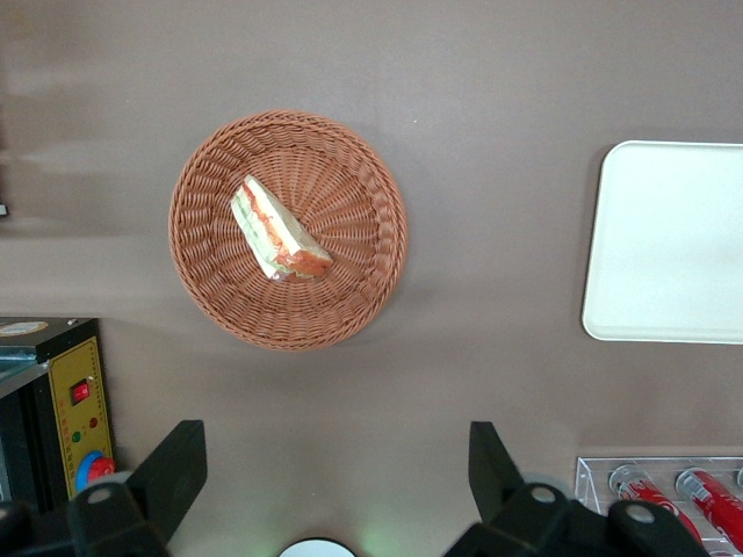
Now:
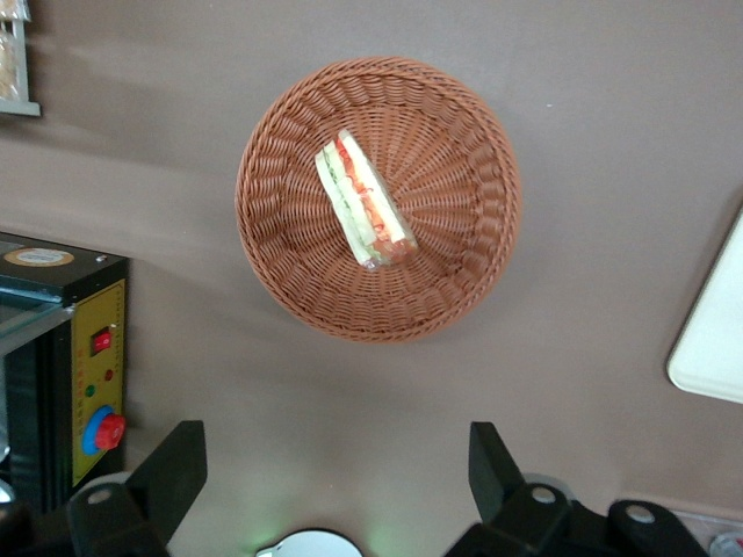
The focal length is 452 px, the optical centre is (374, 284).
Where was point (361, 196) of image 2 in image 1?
[264, 224]
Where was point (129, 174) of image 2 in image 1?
[86, 247]
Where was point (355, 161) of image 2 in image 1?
[258, 197]
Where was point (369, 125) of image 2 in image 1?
[270, 168]
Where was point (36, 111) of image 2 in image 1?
[3, 212]
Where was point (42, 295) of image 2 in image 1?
[19, 356]
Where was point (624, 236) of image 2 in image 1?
[509, 215]
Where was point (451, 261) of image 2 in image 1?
[365, 266]
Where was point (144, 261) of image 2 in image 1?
[111, 319]
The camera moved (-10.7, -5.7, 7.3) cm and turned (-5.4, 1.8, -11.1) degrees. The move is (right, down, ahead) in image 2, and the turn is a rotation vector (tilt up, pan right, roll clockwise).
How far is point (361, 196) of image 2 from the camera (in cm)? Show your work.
In image 1: (264, 224)
Lens distortion: small
Corrected for the turn = (264, 224) rotated by (5.4, -1.8, 11.1) degrees = (265, 157)
Parallax in x = 265 - 361 = -96 px
Pixels from centre = 265 - 374 = -109 px
Depth = (focal length * move right - pixels from centre * move ahead) / parallax = (452 * (-10.7) - (-109) * 7.3) / (-96) = (-4836.4 - (-795.7)) / (-96) = -4040.7 / (-96) = 42.1 cm
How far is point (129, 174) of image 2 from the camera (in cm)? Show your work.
In image 1: (86, 247)
Lens distortion: small
Corrected for the turn = (86, 247) rotated by (5.4, -1.8, 11.1) degrees = (77, 144)
Parallax in x = 77 - 129 = -52 px
Pixels from centre = 77 - 374 = -297 px
Depth = (focal length * move right - pixels from centre * move ahead) / parallax = (452 * (-10.7) - (-297) * 7.3) / (-52) = (-4836.4 - (-2168.1)) / (-52) = -2668.3 / (-52) = 51.3 cm
